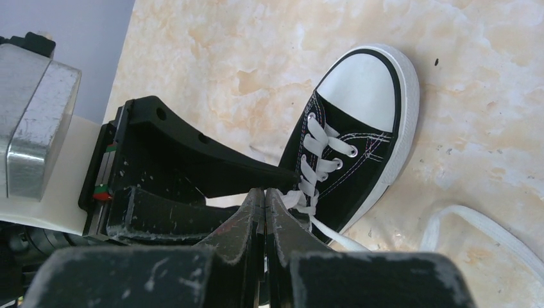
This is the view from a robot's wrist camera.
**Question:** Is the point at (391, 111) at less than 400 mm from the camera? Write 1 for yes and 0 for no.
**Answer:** 1

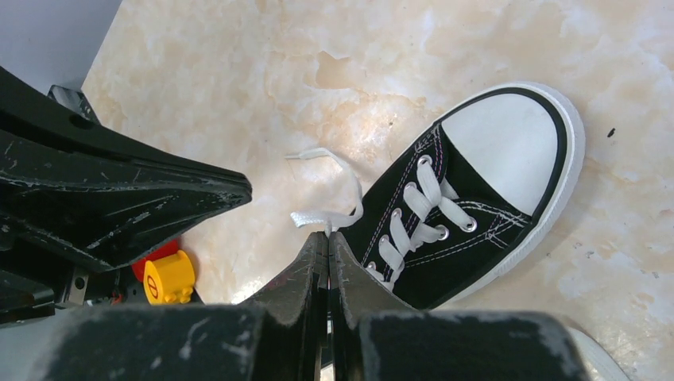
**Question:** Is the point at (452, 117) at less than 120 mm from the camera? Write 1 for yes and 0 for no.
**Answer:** 0

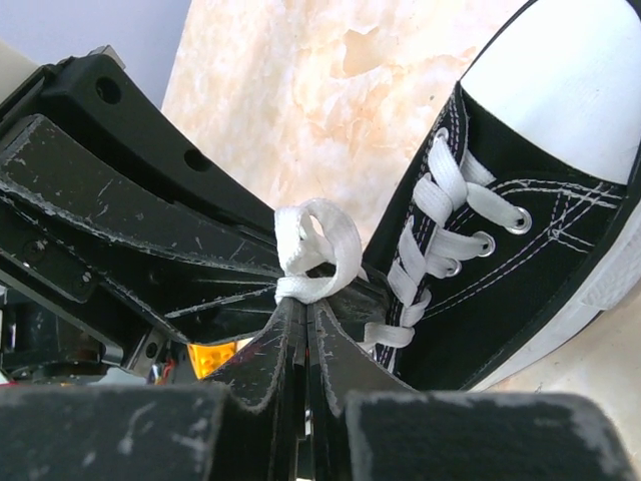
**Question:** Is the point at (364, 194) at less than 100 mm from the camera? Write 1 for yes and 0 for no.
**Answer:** 0

